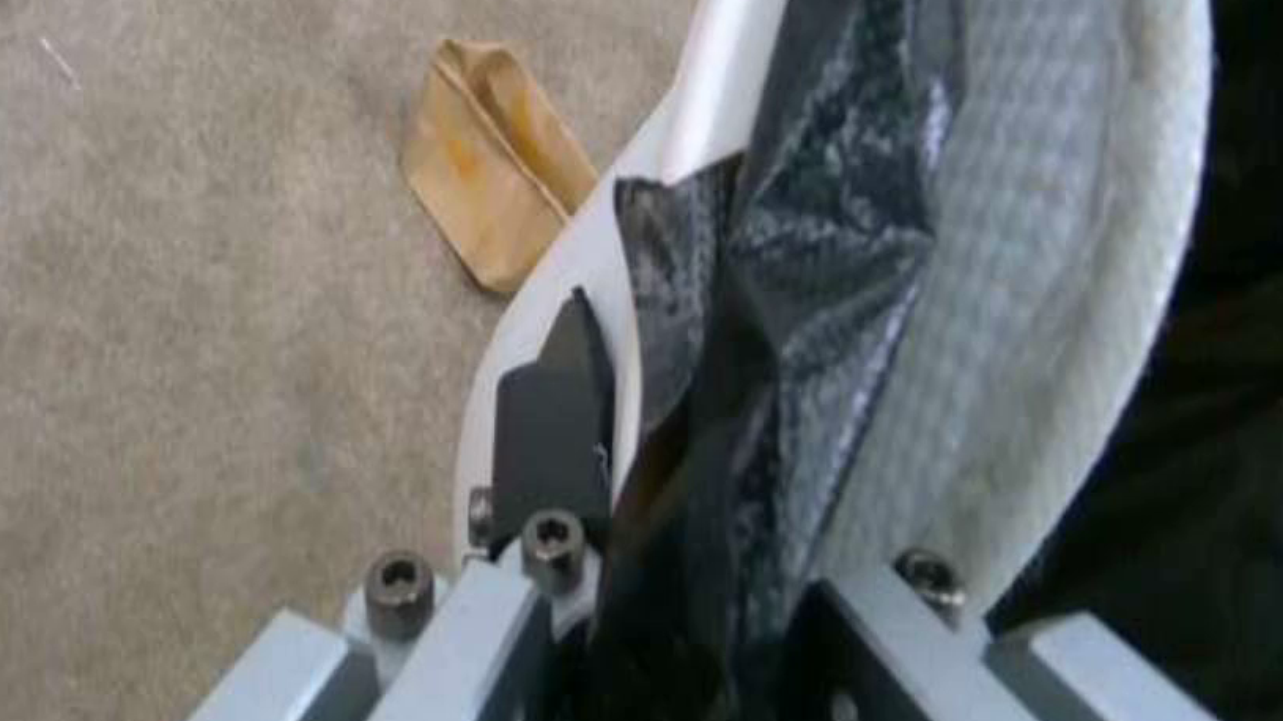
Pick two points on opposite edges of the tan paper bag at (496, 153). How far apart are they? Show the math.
True size ≈ 12.2 cm
Edge pixels: (422, 205), (554, 114)
Apparent size = √((554 − 422)² + (205 − 114)²) = 160 px
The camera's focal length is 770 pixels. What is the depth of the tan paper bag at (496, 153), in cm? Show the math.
Depth = focal length × true size ÷ apparent size = 770 × 12.2 ÷ 160 = 58.7 cm
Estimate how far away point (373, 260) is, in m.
0.570
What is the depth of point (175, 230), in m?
0.506
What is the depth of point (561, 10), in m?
0.840
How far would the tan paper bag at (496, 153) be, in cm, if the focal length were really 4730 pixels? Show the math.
Depth = focal length × true size ÷ apparent size = 4730 × 12.2 ÷ 160 = 360.7 cm
